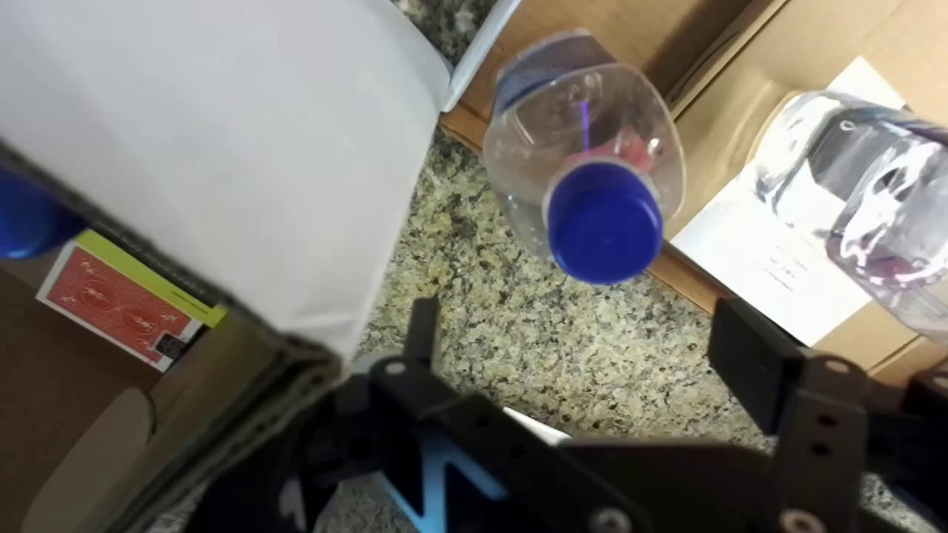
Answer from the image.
How wide do my fingers need to spread to hold the blue cap at x=603, y=215?
1.1 inches

